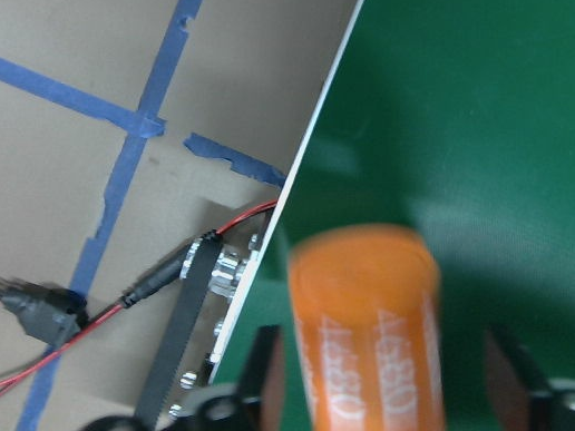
Q1. Moving forward 2.5 cm along where it's aimed, does the hand stay short of the plain orange cylinder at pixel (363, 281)?
A1. no

Q2. gripper cam: up or down to line up with the plain orange cylinder?
A2. Direction: up.

